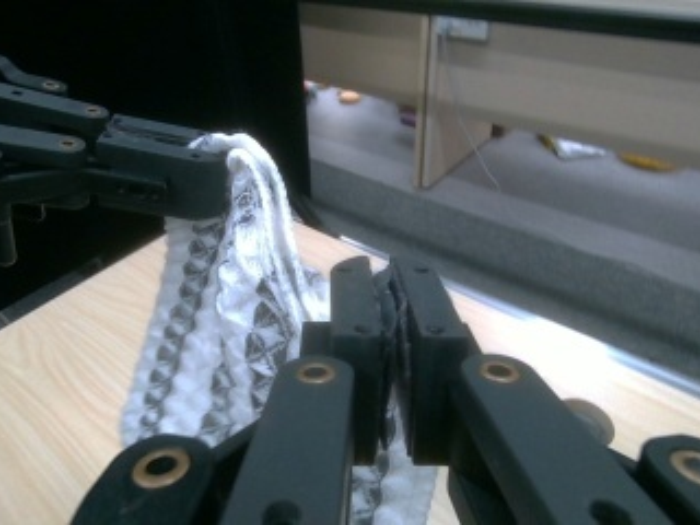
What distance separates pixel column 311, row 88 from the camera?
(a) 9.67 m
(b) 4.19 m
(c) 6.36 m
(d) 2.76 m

(d)

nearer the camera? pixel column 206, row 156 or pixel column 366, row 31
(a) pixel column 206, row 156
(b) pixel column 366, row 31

(a)

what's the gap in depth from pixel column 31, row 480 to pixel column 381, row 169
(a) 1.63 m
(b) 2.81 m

(a)

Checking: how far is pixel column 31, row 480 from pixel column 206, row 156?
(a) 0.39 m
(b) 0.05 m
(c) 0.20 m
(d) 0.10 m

(a)

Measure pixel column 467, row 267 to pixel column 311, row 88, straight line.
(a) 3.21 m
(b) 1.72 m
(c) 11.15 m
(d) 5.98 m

(b)

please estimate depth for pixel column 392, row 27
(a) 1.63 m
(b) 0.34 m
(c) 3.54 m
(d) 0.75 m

(a)

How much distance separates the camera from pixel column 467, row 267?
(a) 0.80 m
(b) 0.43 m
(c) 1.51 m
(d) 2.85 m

(c)

